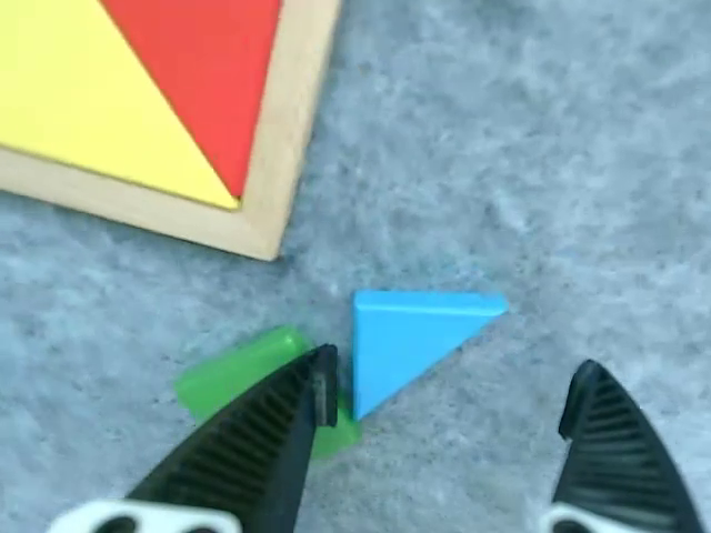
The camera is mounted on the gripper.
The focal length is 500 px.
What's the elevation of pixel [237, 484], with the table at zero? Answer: 0.047m
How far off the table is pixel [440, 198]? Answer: 0.000m
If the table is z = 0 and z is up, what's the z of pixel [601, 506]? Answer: 0.049m
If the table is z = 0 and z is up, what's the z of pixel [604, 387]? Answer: 0.021m
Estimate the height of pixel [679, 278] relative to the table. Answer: 0.000m
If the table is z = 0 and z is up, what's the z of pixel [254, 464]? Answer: 0.042m
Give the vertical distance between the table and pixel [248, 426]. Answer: 0.034m
